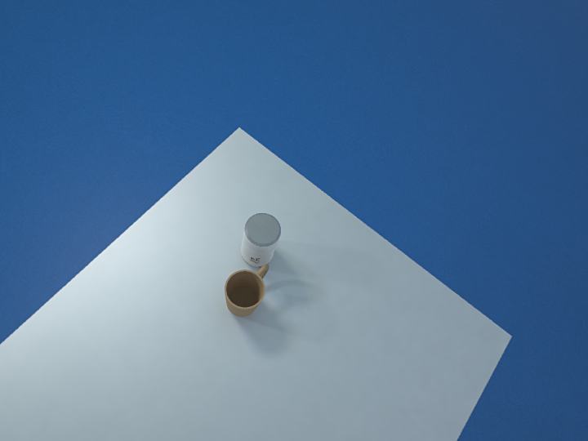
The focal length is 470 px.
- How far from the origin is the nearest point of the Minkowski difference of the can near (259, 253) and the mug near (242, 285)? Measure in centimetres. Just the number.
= 1.3
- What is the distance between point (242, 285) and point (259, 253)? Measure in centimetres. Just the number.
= 8.2
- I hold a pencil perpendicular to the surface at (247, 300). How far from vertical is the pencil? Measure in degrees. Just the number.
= 0
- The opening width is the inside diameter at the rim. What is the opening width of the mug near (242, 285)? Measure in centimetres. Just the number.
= 6.6
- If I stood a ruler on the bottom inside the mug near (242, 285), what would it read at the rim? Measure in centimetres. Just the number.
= 8.3
